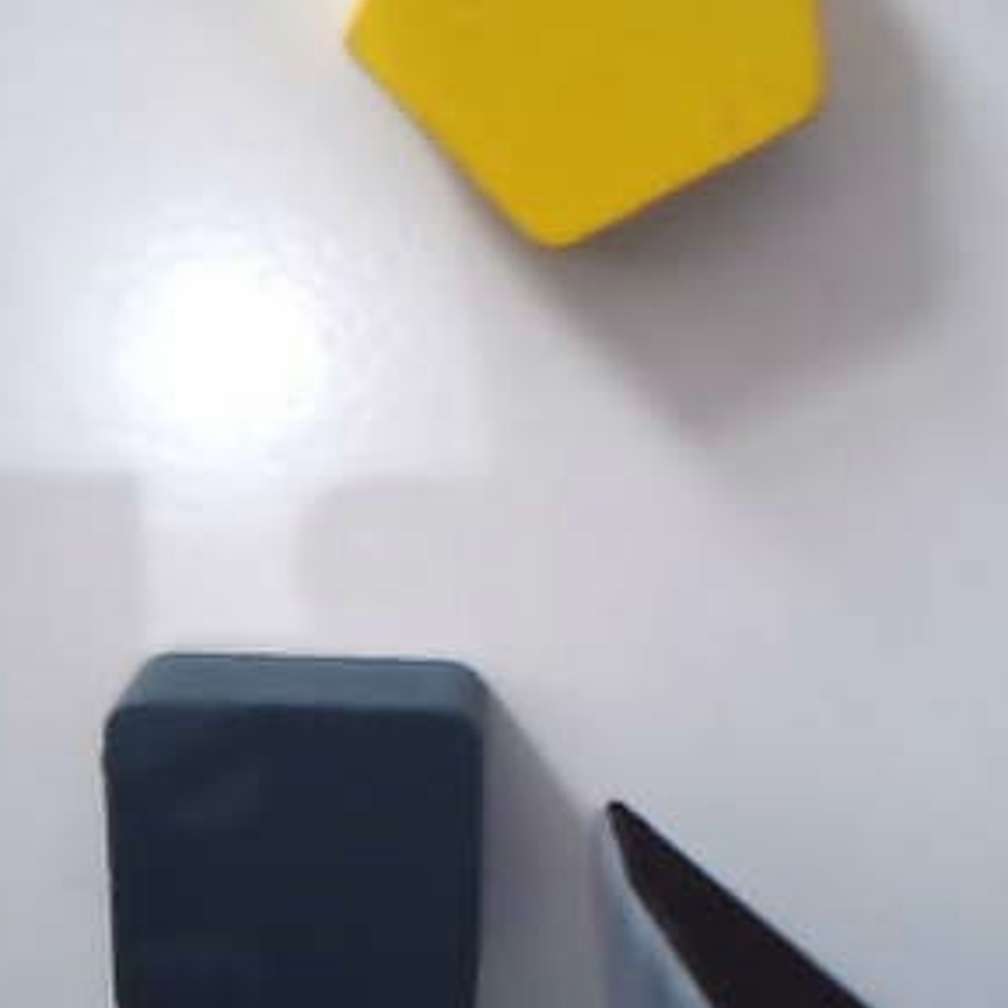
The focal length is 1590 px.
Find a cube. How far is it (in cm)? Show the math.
Pixel: (292, 838)
Edges: (106, 842), (484, 855)
Apparent size = sqrt((484 - 106)^2 + (855 - 842)^2) = 378 px
Real size: about 3.2 cm
Distance from the camera = focal length * real size / apparent size = 1590 * 3.2 / 378 = 13.5 cm
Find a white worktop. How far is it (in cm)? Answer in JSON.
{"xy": [229, 334], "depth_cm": 13.7}
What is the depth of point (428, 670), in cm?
14.1
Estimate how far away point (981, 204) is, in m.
0.125
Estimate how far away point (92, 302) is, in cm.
13.8
